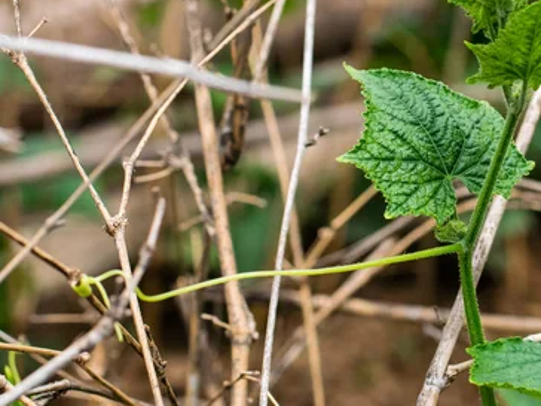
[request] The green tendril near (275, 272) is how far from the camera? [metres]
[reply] 0.451 m.
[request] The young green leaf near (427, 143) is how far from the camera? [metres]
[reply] 0.461 m.
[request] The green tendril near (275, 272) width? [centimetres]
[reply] 0.2 cm.
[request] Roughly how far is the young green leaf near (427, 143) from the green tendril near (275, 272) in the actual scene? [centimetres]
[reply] 6.9 cm.
